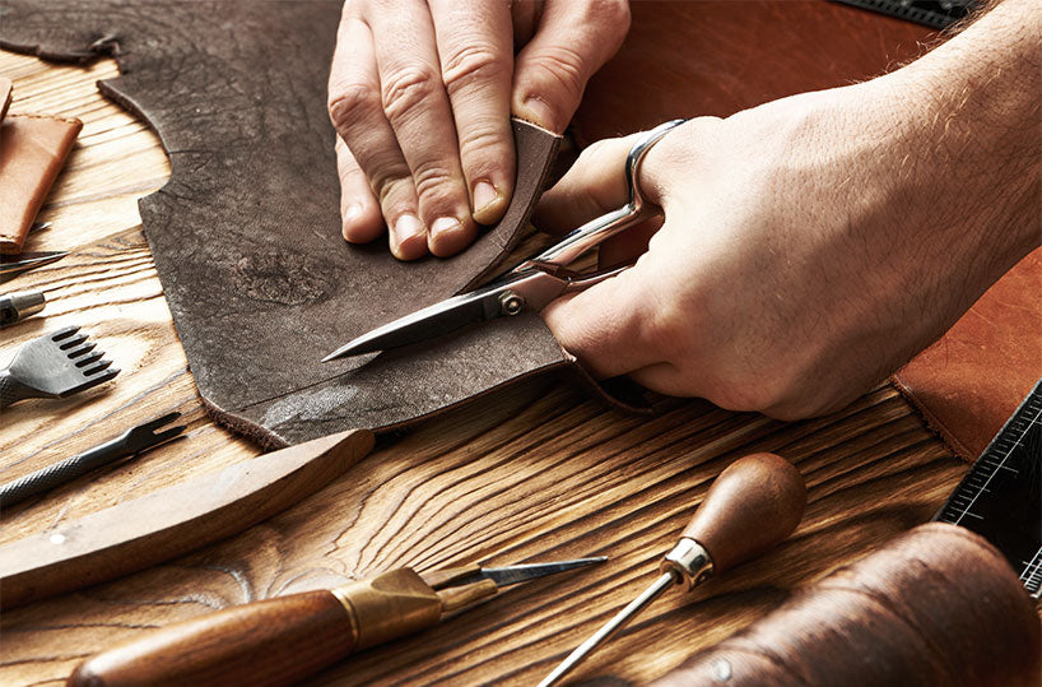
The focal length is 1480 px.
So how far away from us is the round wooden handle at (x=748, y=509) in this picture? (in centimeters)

47.9

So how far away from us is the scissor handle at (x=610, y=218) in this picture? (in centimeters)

57.5

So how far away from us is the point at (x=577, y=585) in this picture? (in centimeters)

49.1

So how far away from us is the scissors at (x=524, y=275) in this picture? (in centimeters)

56.0

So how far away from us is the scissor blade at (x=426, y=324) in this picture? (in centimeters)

55.0

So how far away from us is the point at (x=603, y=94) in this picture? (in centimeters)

71.2

